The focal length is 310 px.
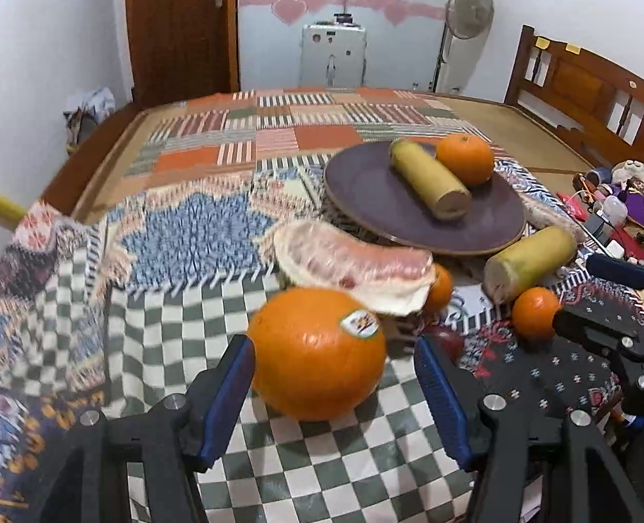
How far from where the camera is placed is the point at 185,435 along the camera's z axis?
63mm

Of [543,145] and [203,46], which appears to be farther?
[203,46]

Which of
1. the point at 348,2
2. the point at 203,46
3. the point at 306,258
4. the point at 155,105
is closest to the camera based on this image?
the point at 306,258

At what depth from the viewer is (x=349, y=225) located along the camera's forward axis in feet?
0.870

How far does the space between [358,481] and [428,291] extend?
0.110m

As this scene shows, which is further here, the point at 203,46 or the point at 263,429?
the point at 203,46

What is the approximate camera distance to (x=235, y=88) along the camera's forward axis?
1796 millimetres

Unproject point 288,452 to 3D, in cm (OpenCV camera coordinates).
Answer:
(-1.8, 9.5, 13.5)

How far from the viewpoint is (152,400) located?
0.146 m

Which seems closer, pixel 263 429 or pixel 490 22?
pixel 263 429

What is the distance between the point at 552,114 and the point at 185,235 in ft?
5.578

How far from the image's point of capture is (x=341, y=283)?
0.180 metres

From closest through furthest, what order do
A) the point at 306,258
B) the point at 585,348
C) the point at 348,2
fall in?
the point at 585,348 → the point at 306,258 → the point at 348,2

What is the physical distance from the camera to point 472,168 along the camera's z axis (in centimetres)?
26.9

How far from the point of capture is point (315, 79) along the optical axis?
5.197 ft

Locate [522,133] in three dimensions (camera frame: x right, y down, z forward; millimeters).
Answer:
(853, -554, 1056)

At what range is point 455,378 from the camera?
8.5 cm

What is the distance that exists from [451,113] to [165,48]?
2.288 meters

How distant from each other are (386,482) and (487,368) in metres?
0.093

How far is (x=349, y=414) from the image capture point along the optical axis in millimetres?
150

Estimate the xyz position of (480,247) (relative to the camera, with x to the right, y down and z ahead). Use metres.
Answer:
(0.120, -0.011, 0.216)

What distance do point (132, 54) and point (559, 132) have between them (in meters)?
3.046

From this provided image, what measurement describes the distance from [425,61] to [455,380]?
8.015ft
